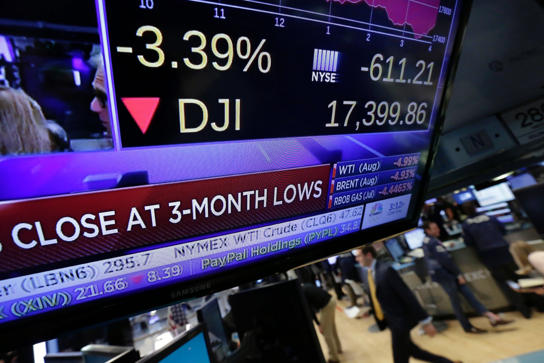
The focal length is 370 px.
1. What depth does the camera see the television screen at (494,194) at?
Approximately 489 centimetres.
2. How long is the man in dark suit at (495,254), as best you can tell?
166 centimetres.
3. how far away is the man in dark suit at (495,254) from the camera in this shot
It's roughly 462 centimetres from the lens.
